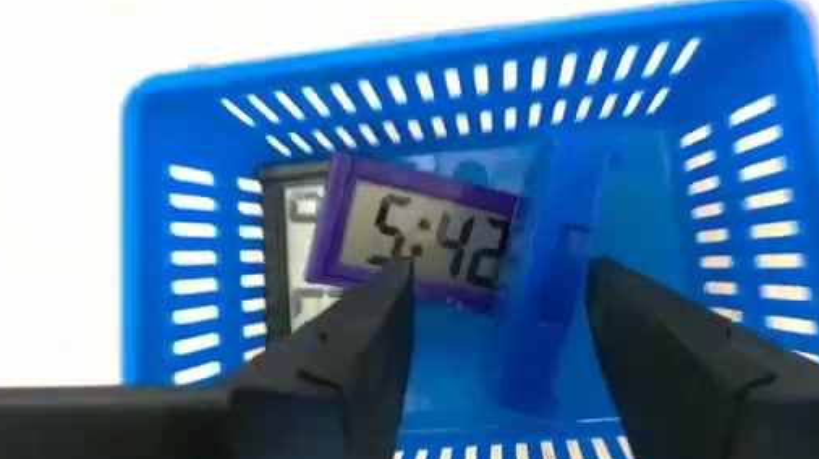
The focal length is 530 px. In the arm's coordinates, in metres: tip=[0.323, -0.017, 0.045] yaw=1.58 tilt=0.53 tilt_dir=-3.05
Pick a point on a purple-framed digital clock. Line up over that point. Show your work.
Purple-framed digital clock: pixel (416, 238)
Spot straight below the gripper: (495, 276)
Error right in the image ≈ -0.021 m
Error up in the image ≈ 0.010 m
Image right, in the arm's axes = (cos(yaw), sin(yaw)) = (cos(1.58), sin(1.58)) = (-0.009, 1.000)
Image up, in the arm's axes = (-sin(yaw), cos(yaw)) = (-1.000, -0.009)
Move = error right × image right + error up × image up = -0.021 × (-0.009, 1.000) + 0.010 × (-1.000, -0.009) = (-0.010, -0.021) m
Target = tip + move = (0.323, -0.017) + (-0.010, -0.021) = (0.313, -0.038) m
Distance to move = √((-0.010)² + (-0.021)²) = 0.023 m
Lined up to begin with (within 0.02 m)? 0.023 ≥ 0.02, so no
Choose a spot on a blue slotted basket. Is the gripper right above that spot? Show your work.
Blue slotted basket: pixel (173, 212)
Spot straight below the gripper: (495, 276)
Error right in the image ≈ -0.076 m
Error up in the image ≈ 0.015 m
Image right, in the arm's axes = (cos(yaw), sin(yaw)) = (cos(1.58), sin(1.58)) = (-0.009, 1.000)
Image up, in the arm's axes = (-sin(yaw), cos(yaw)) = (-1.000, -0.009)
Move = error right × image right + error up × image up = -0.076 × (-0.009, 1.000) + 0.015 × (-1.000, -0.009) = (-0.014, -0.076) m
Target = tip + move = (0.323, -0.017) + (-0.014, -0.076) = (0.309, -0.093) m
Distance to move = √((-0.014)² + (-0.076)²) = 0.077 m
Lined up (within 0.02 m)? 0.077 ≥ 0.02, so no
